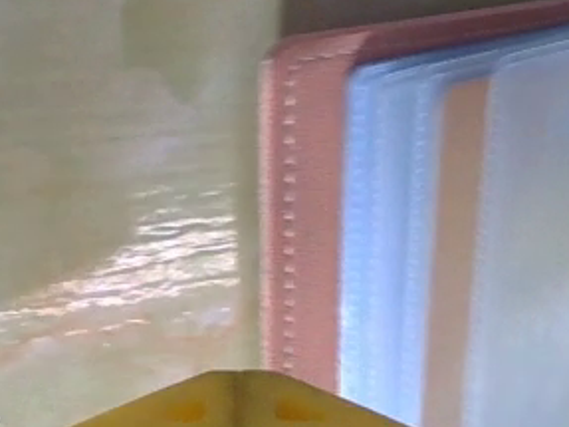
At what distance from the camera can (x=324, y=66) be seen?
11.4cm

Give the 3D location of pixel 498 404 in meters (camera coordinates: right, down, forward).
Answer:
(0.040, 0.035, 0.155)

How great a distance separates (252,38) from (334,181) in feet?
0.090

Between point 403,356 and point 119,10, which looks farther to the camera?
point 403,356

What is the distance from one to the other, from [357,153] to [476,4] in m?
0.031

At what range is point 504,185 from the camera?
136 mm

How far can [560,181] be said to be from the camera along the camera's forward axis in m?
0.141

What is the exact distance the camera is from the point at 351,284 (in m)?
0.132

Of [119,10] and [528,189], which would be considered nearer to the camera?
[119,10]

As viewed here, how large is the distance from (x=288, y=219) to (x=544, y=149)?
4.8cm

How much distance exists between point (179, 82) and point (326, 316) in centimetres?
4.9

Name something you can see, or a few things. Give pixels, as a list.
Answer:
- orange band (455,241)

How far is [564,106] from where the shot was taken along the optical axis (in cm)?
13.5

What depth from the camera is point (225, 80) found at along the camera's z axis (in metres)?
0.109

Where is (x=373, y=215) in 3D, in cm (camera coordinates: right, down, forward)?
(1.4, 0.0, 12.8)

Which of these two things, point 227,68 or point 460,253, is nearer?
point 227,68

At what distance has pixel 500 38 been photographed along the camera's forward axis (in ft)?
0.413

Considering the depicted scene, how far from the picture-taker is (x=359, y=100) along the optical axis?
0.119 metres
